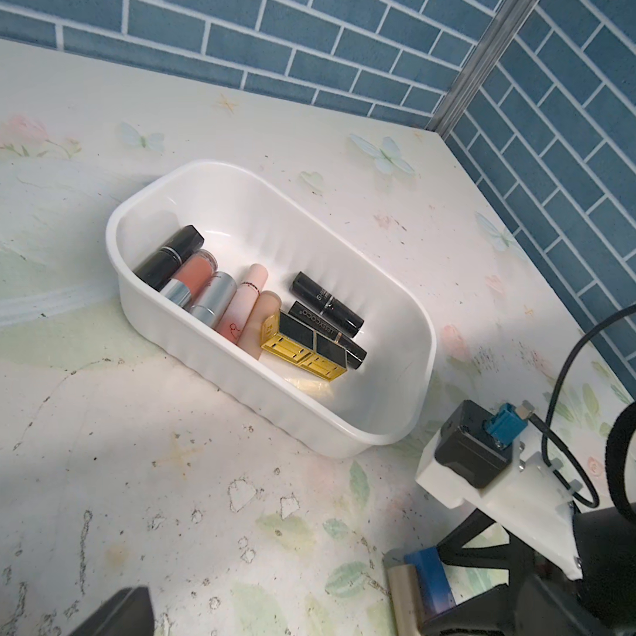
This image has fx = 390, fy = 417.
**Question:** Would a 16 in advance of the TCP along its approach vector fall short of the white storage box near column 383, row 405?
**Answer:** no

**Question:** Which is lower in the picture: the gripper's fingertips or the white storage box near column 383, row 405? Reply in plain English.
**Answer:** The gripper's fingertips are lower in the picture.

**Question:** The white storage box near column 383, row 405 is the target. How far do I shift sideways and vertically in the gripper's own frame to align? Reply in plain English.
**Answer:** The sideways and vertical offset from the gripper's axis to the white storage box near column 383, row 405 is 4.4 cm right and 9.7 cm down.

